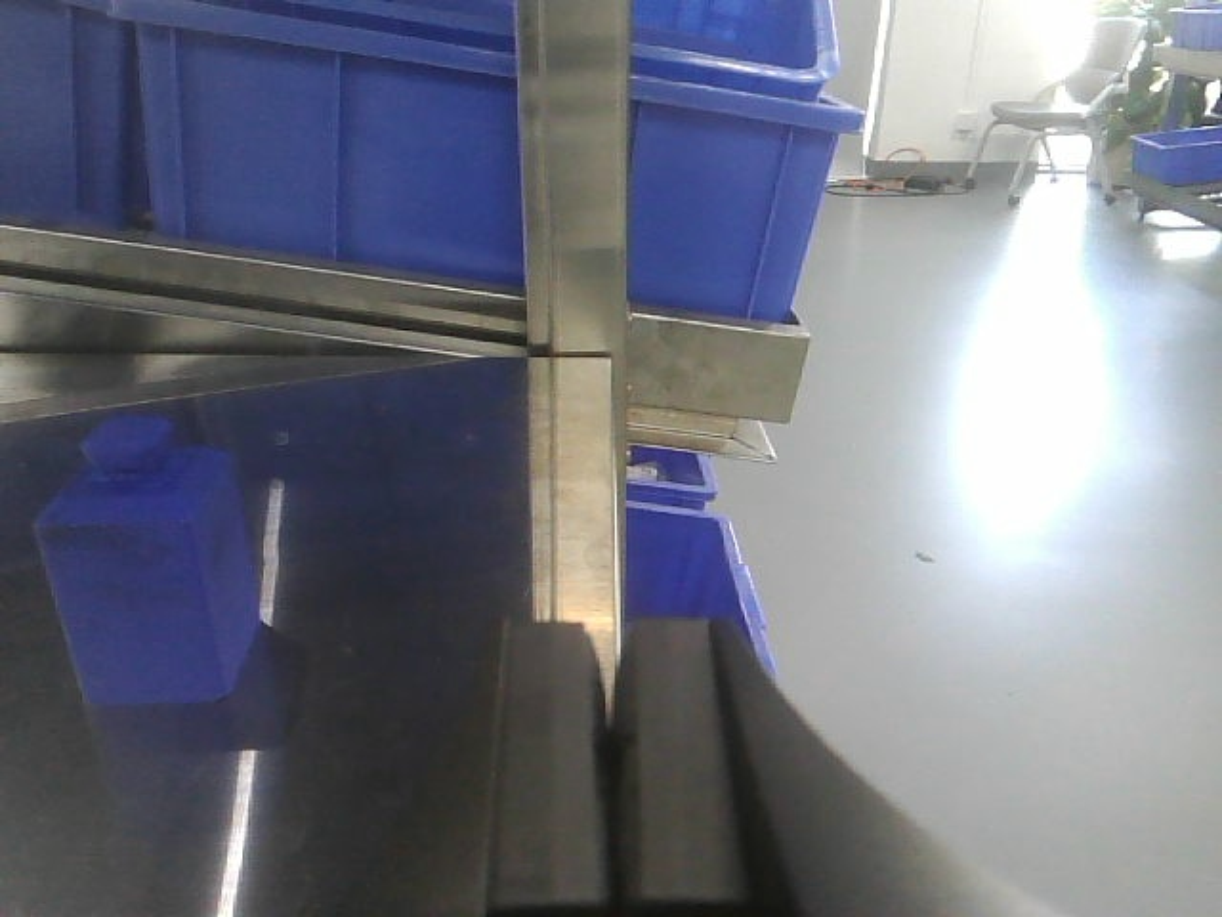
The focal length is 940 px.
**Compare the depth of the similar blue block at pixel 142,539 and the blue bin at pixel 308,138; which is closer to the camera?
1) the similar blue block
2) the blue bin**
1

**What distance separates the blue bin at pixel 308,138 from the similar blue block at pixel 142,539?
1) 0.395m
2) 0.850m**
1

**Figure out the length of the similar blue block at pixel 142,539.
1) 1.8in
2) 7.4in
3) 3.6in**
3

